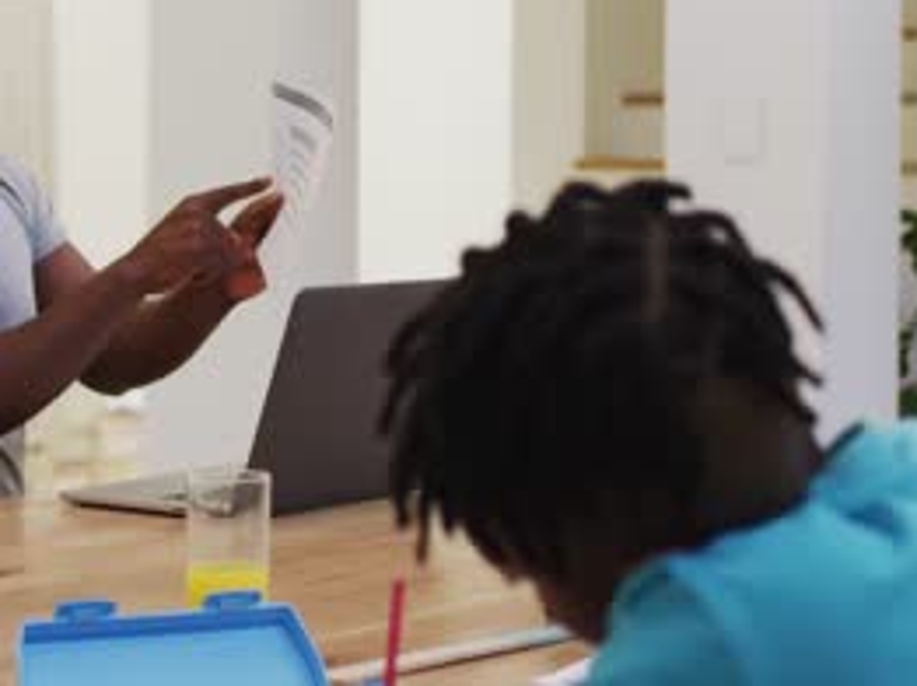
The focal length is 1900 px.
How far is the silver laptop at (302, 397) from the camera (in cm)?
188.0
